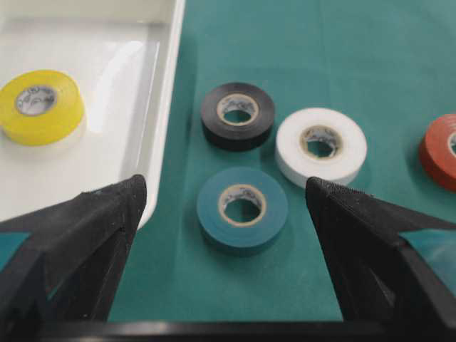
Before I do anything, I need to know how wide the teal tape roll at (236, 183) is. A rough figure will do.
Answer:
Approximately 3 inches.
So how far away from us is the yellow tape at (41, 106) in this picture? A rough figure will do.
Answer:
16 inches from the camera.
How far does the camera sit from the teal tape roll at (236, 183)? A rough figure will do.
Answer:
14 inches or so.
